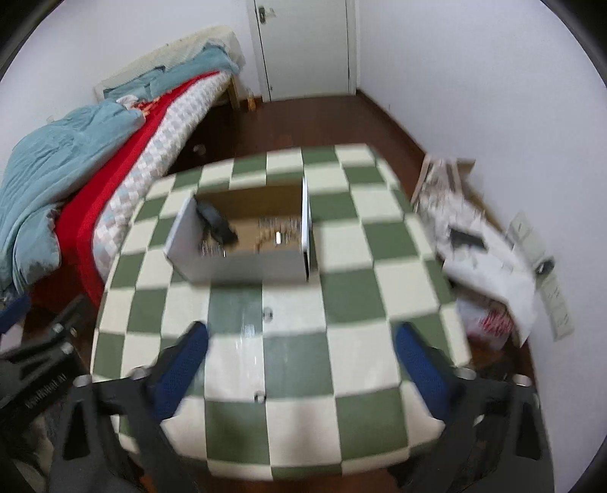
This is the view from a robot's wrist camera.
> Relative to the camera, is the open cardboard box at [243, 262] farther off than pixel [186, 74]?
No
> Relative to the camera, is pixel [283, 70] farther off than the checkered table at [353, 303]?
Yes
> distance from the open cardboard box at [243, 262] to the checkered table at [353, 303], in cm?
Roughly 14.2 cm.
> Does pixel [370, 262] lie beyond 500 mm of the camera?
No
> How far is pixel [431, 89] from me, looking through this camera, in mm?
About 830 mm from the camera.
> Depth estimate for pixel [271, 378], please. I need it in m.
Approximately 0.238 m.
